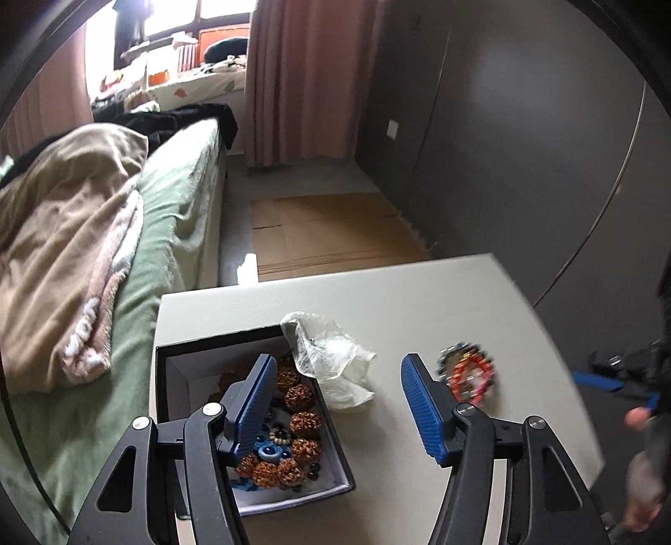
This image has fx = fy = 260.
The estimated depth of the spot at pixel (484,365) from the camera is 213 mm.
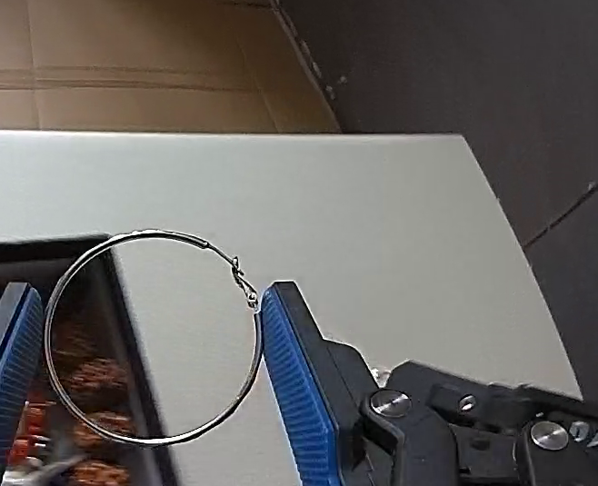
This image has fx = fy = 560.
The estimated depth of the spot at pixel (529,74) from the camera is 713 mm.
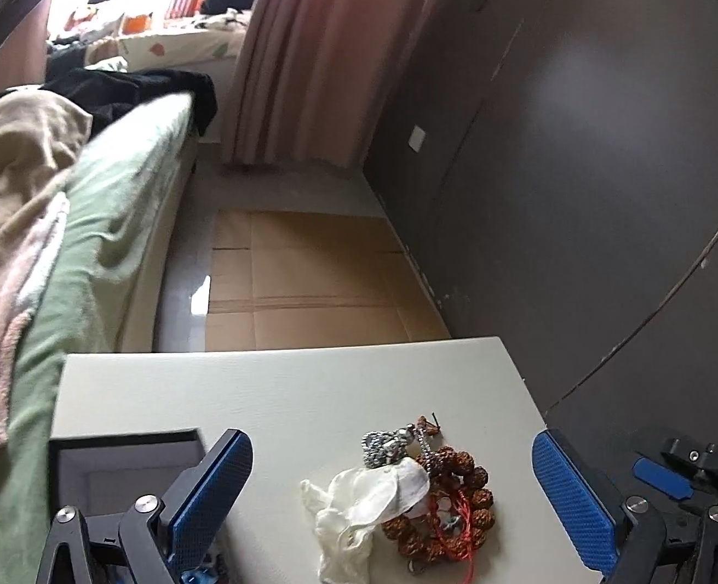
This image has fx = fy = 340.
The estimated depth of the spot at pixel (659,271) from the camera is 410 mm.
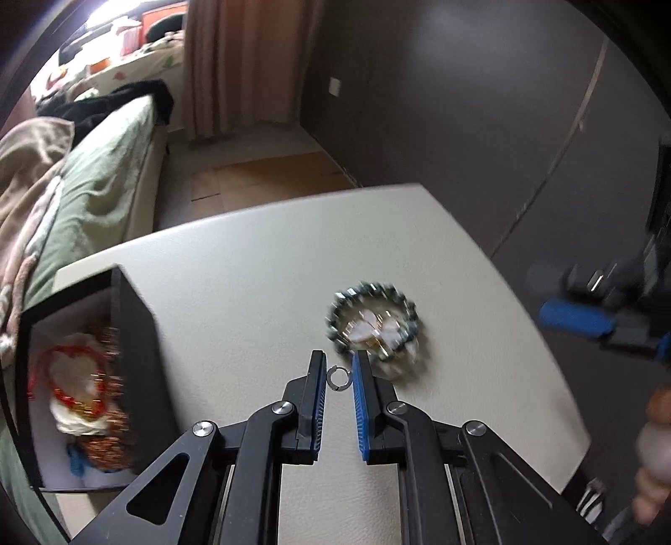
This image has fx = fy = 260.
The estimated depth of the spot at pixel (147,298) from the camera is 156 mm.
